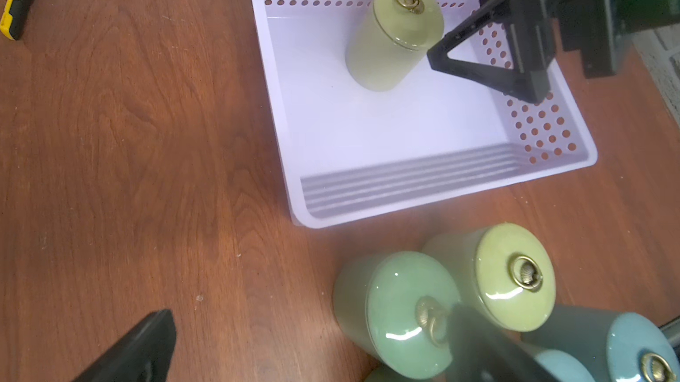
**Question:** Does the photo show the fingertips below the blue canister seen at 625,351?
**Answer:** no

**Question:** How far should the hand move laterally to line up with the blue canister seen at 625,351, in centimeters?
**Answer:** 25.8 centimeters right

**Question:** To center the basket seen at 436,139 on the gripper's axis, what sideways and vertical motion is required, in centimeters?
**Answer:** 15.1 centimeters right and 6.9 centimeters down

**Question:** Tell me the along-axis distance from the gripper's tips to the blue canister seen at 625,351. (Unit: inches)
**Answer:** 3.4 inches

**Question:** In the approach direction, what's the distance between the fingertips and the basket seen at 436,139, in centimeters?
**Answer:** 27.0 centimeters

